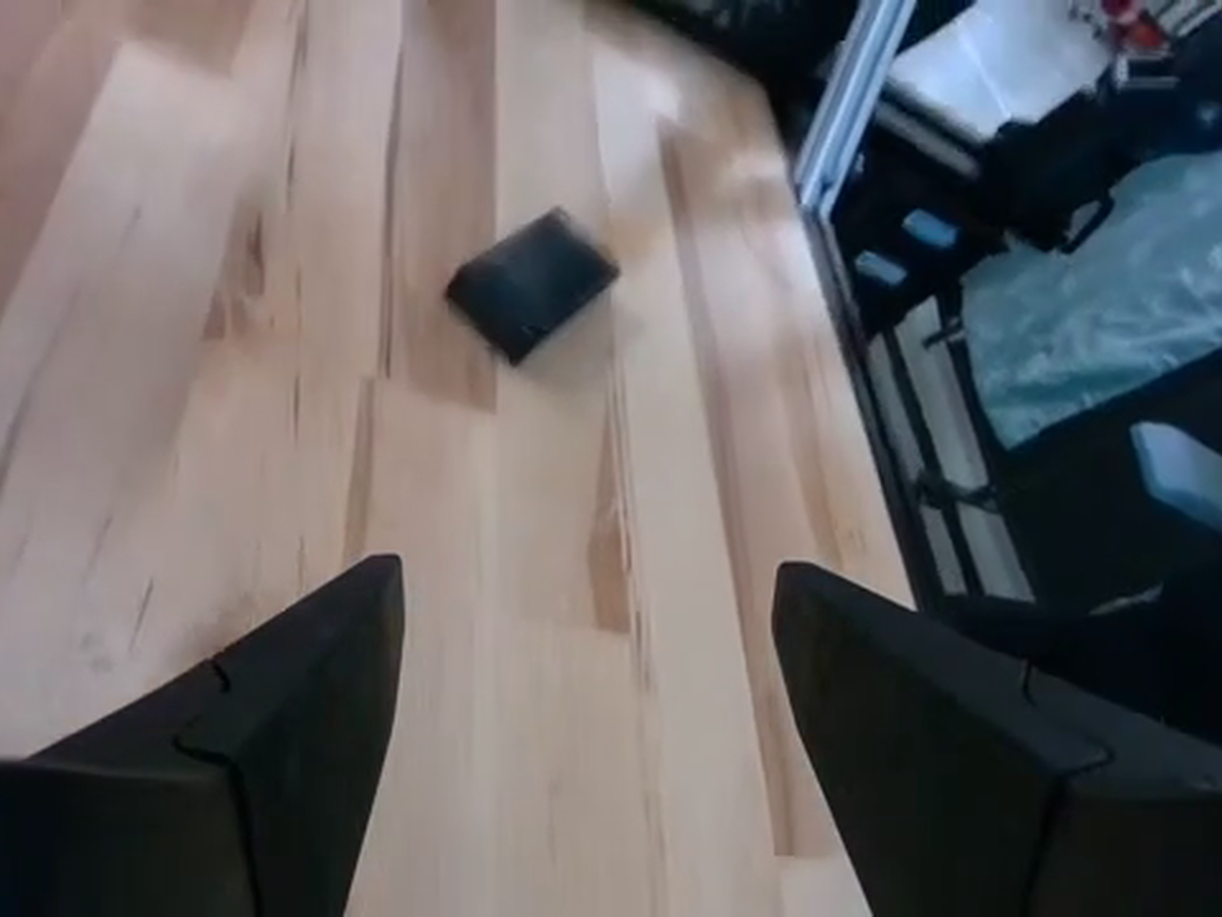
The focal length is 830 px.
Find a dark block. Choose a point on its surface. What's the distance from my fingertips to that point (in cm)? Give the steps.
Where the fingertips would meet: at (591, 608), depth ≈ 11.0 cm
Dark block: at (540, 276), depth ≈ 27.5 cm
Ahead = object depth - fingertip depth = 27.5 - 11.0 = 16.5 cm
Right of the fingertips ≈ -0.2 cm
Down from the fingertips ≈ -8.2 cm
Straight-line distance = √(ahead² + right² + down²) = √(16.5² + (-0.2)² + (-8.2)²) = 18.4 cm
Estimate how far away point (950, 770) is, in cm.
7.0
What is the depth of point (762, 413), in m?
0.329
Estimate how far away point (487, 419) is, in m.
0.254
